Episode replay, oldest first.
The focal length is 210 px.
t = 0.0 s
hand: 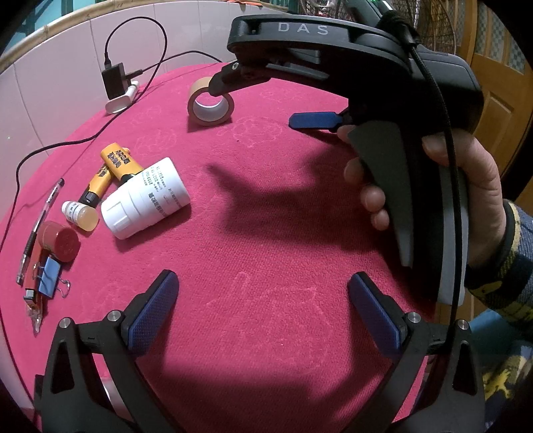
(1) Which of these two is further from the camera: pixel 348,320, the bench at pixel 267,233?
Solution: the bench at pixel 267,233
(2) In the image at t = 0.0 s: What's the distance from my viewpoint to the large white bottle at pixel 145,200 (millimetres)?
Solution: about 110 mm
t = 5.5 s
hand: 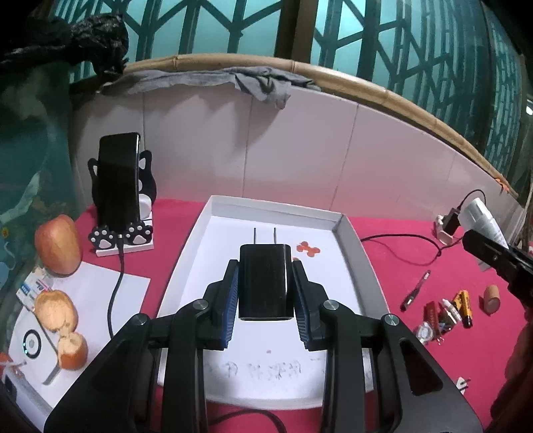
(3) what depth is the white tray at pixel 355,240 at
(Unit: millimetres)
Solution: about 316 mm
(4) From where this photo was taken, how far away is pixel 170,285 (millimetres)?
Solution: about 194 mm
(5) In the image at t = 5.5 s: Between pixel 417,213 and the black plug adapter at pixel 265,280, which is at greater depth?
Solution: pixel 417,213
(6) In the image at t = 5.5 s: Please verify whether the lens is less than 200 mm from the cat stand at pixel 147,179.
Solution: no
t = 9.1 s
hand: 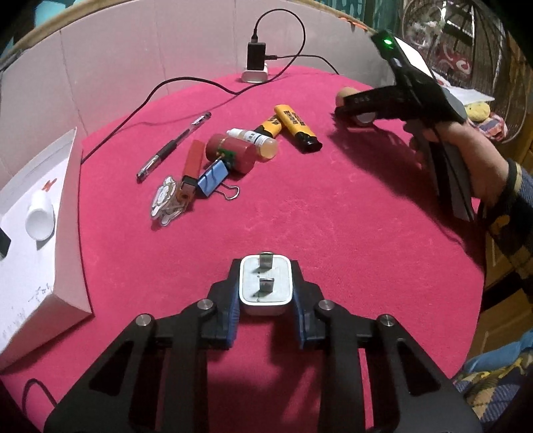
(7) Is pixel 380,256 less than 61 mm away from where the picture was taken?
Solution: no
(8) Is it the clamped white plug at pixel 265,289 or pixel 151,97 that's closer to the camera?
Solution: the clamped white plug at pixel 265,289
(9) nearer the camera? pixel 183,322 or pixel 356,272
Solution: pixel 183,322
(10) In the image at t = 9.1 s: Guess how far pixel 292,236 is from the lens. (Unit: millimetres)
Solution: about 146 mm
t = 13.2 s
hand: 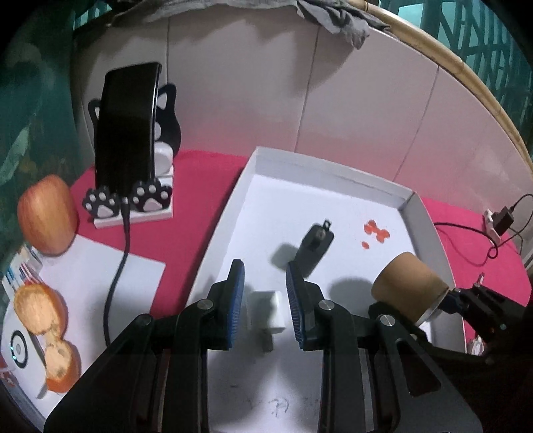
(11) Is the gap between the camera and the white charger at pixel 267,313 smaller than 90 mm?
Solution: no
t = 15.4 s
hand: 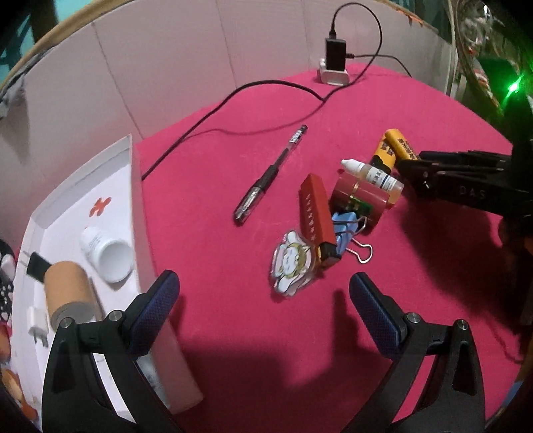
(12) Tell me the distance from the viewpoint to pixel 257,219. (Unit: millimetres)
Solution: about 165 mm
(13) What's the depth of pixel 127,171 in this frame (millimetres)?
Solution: about 234 mm
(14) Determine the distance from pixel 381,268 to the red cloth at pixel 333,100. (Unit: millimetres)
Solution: about 272 mm
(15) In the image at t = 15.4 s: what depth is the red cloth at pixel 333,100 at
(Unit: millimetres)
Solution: about 277 mm
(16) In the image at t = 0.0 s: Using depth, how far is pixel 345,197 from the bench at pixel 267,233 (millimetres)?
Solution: about 67 mm
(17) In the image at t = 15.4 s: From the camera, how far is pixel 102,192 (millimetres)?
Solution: about 217 mm
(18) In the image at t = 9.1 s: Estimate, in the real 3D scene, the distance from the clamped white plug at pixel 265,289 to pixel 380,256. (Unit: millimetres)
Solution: about 97 mm
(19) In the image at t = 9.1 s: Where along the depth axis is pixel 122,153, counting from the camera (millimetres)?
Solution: about 213 mm
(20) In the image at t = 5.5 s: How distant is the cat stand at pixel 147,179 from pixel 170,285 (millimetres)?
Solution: about 202 mm
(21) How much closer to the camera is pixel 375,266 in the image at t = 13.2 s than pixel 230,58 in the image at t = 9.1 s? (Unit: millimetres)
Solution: 192 mm
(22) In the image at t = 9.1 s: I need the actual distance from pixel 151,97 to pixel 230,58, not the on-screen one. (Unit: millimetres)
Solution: about 217 mm
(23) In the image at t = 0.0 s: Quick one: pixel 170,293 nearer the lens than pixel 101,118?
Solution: yes
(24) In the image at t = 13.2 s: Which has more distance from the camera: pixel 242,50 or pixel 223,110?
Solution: pixel 223,110
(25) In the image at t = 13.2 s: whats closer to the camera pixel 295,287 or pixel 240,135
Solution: pixel 295,287
